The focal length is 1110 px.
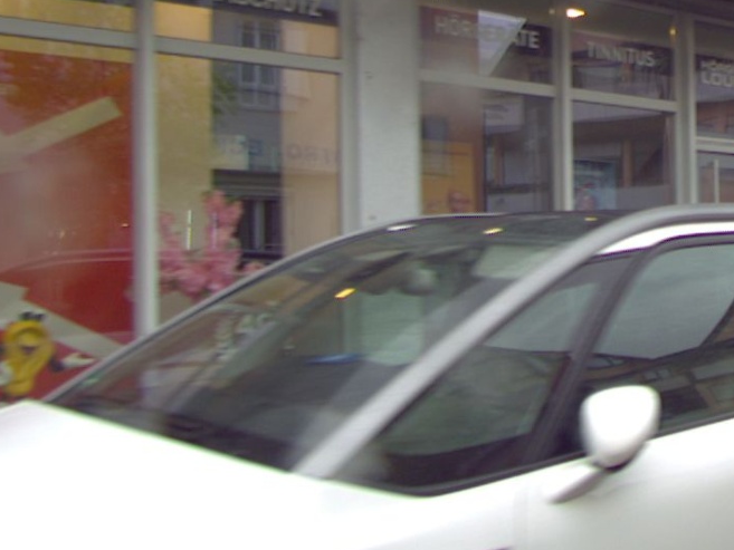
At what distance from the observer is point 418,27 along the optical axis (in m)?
6.74

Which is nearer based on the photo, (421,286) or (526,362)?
(421,286)

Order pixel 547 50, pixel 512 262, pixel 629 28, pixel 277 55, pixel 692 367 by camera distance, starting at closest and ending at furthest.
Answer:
1. pixel 512 262
2. pixel 692 367
3. pixel 277 55
4. pixel 547 50
5. pixel 629 28

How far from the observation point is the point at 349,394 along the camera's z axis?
3995 millimetres

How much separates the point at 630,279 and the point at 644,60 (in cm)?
519

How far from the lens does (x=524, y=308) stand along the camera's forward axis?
260cm

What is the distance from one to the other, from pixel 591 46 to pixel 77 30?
131 inches

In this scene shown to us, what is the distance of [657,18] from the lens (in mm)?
8453

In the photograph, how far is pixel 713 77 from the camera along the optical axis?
314 inches

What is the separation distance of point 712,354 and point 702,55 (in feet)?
17.0

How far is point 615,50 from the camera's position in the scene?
7.47 meters

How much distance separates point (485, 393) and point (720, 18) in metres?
5.00

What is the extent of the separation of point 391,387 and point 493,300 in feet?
5.18

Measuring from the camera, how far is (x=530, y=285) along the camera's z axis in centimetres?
265

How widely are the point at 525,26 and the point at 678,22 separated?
53.6 inches

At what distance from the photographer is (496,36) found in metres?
7.03

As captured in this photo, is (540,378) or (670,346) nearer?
(670,346)

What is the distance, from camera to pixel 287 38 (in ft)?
24.2

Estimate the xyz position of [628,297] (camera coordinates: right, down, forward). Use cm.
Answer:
(66, 5, 273)

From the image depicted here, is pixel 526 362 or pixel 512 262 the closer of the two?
pixel 512 262

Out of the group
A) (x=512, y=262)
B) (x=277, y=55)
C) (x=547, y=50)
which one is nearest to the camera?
(x=512, y=262)

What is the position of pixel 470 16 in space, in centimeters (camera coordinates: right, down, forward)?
(78, -184, 820)

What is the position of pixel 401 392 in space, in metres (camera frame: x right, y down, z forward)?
(0.14, 0.42, 4.19)
